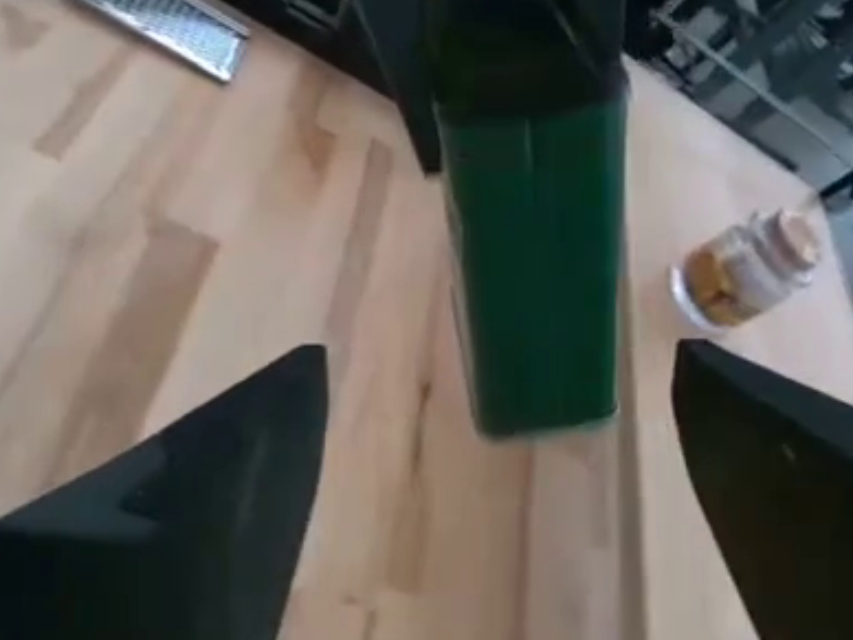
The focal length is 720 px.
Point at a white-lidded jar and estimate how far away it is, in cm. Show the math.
Position in the image: (748, 269)
Endpoints: (679, 310), (815, 229)
Span in the image = √((815 − 679)² + (310 − 229)²) = 158 px
True span ≈ 6.9 cm
Distance = focal length × true span / span in the image = 720 × 6.9 / 158 = 31.4 cm
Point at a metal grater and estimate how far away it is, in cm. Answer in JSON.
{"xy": [192, 29], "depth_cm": 46.3}
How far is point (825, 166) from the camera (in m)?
3.557
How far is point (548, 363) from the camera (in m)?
0.144
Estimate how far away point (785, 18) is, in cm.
250.3
